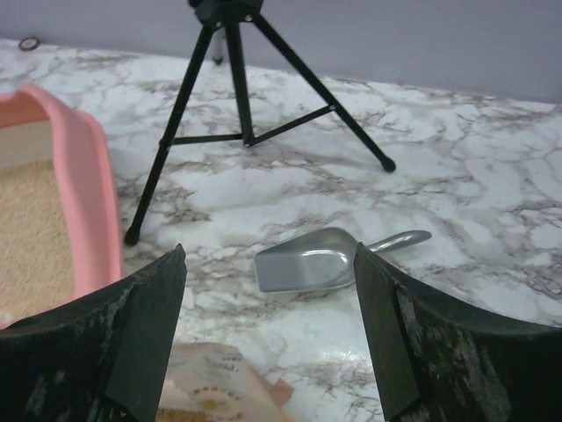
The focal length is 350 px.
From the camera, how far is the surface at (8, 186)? About 509 mm.
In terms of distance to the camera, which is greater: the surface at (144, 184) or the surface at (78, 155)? The surface at (144, 184).
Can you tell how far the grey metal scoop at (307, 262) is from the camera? About 468 mm.
